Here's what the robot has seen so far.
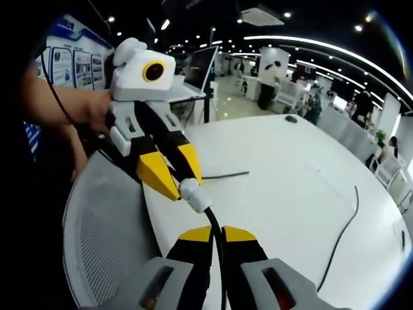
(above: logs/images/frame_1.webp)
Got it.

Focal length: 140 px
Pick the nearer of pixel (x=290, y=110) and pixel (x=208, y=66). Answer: Pixel (x=208, y=66)
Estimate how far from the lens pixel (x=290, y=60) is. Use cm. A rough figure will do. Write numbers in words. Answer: Three hundred ninety-one centimetres
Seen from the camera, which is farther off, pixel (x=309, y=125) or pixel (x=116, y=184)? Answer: Pixel (x=309, y=125)
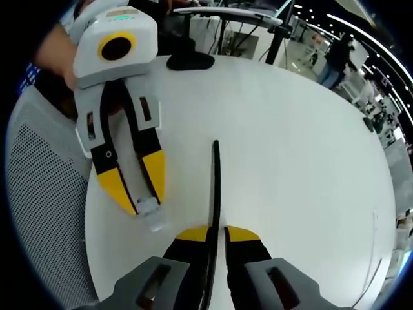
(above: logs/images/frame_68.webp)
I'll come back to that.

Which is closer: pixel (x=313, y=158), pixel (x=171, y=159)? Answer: Pixel (x=171, y=159)
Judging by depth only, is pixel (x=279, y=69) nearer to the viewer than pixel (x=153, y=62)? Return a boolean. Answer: False
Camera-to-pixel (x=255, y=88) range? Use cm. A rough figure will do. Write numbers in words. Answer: Twenty-three centimetres
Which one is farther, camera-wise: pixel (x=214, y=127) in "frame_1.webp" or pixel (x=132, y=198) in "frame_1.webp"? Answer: Pixel (x=214, y=127) in "frame_1.webp"
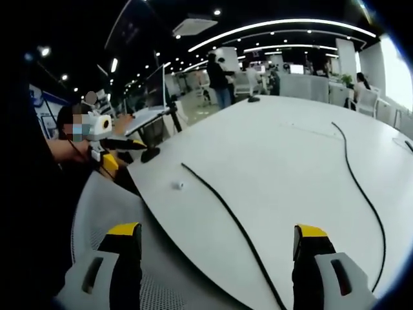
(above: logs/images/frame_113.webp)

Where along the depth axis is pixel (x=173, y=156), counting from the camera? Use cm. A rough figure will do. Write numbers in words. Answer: Fifty-two centimetres
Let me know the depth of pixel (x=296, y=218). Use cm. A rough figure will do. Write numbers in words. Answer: Twenty-one centimetres
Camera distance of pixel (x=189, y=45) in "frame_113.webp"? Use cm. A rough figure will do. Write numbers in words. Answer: Three hundred eighty-nine centimetres
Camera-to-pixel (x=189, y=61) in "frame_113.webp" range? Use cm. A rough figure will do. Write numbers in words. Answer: Four hundred seventy-three centimetres
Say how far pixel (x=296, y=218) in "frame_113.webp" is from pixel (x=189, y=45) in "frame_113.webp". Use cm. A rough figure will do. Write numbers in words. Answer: Six hundred four centimetres
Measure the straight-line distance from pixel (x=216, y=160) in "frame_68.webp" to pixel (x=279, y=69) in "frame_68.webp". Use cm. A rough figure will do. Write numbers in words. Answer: Thirty-six centimetres
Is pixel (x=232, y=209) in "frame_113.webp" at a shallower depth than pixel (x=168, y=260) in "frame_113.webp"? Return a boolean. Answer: False
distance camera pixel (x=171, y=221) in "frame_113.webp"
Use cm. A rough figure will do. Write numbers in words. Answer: Twenty-eight centimetres
